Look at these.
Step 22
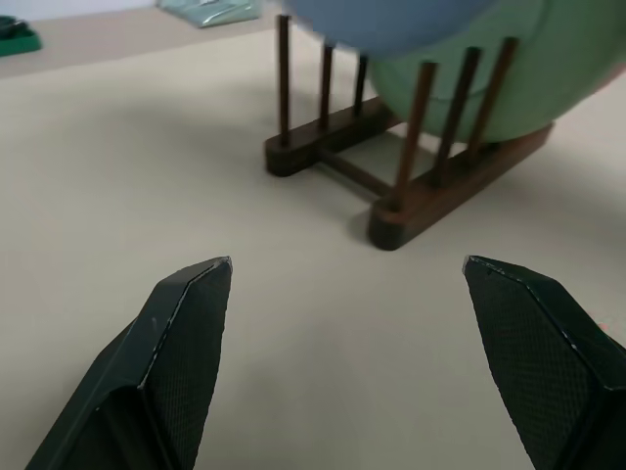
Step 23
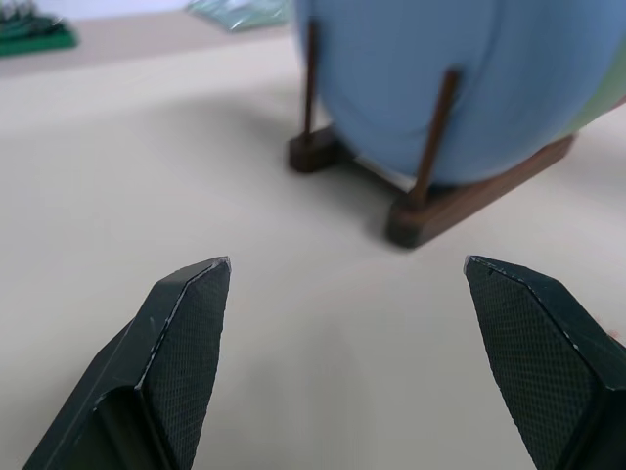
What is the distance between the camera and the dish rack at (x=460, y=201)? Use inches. 9.2 in.
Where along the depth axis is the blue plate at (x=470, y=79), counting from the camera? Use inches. 6.5 in.
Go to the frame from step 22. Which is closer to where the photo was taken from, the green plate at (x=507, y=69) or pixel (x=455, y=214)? The green plate at (x=507, y=69).
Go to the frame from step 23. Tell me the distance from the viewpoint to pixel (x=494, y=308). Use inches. 3.5 in.
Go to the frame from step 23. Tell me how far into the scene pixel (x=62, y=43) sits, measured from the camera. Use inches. 17.6 in.
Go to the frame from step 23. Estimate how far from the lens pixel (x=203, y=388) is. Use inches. 3.2 in.
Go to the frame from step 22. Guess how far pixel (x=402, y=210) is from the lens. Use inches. 8.5 in.
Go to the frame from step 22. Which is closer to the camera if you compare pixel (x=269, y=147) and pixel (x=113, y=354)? Pixel (x=113, y=354).
